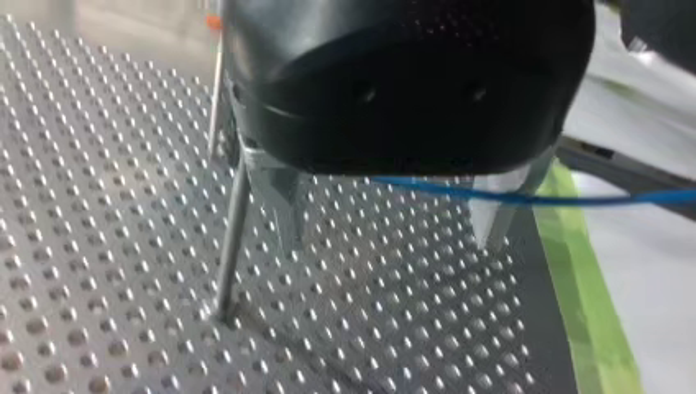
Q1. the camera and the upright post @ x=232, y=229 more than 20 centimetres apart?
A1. Yes

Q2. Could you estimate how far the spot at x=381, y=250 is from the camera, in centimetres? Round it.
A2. 35 centimetres

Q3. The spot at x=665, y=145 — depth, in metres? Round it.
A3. 0.62 metres

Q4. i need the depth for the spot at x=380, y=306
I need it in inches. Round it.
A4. 12 inches

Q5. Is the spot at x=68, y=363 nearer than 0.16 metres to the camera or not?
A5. No

